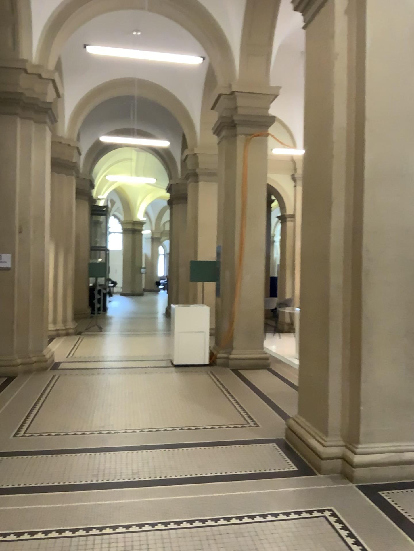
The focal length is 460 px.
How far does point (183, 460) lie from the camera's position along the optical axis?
3859mm

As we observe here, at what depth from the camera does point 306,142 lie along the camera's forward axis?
4.12 meters

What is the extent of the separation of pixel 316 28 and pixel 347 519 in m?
3.87

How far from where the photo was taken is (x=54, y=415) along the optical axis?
4.78 m

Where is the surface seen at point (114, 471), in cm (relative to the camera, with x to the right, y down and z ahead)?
(-74, 156, 364)

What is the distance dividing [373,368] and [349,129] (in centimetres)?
195

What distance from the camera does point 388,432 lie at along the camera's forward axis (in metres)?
3.68

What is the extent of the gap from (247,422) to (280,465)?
3.19 feet

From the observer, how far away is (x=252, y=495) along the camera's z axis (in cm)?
329

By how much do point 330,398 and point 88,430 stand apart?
2.30 meters

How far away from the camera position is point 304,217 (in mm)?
4207

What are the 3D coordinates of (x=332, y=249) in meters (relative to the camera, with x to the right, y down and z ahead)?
(1.06, -0.21, 3.93)

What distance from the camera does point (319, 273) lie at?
4.07 m

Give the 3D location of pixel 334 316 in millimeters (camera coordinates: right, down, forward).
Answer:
(1059, 357, 3871)

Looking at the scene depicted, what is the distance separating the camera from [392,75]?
12.0 ft

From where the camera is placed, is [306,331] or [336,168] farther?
[306,331]

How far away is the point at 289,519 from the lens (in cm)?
299

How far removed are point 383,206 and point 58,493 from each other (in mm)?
3234

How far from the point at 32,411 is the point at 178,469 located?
2.01 meters
